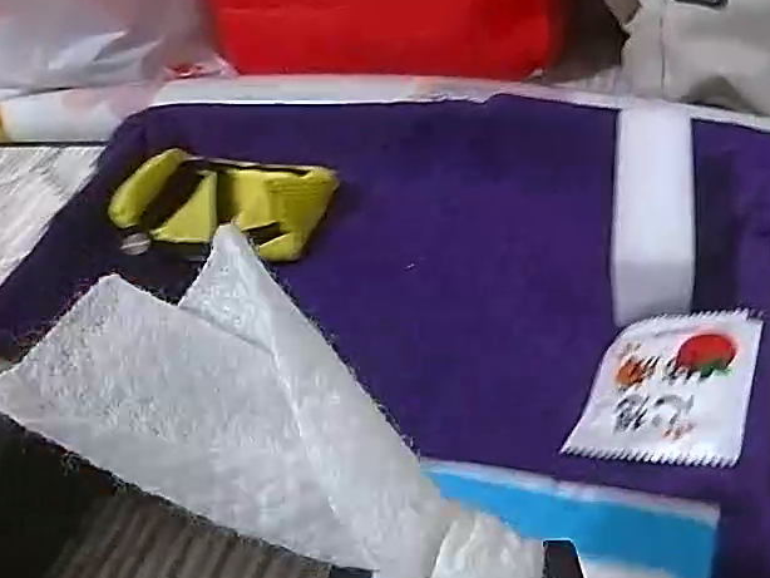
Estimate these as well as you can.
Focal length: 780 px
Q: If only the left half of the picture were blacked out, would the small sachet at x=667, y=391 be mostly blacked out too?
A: No.
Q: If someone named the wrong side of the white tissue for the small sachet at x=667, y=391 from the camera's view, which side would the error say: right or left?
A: Left.
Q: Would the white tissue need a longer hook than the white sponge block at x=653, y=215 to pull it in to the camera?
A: No.
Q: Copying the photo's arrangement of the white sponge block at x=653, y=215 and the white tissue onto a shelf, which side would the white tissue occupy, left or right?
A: Left.
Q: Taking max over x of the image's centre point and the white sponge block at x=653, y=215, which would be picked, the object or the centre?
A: The object.
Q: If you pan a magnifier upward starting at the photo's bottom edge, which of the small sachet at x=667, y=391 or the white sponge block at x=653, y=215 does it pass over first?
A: The small sachet.
